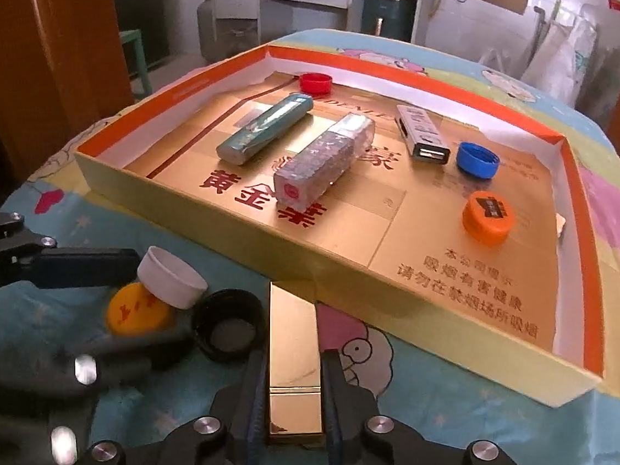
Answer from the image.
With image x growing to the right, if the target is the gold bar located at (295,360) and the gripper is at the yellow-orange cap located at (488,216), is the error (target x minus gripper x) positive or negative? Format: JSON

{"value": "negative"}

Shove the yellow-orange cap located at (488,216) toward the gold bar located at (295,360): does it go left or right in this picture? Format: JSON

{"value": "left"}

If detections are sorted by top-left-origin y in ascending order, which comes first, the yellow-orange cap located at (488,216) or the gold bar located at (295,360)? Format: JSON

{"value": "the yellow-orange cap"}

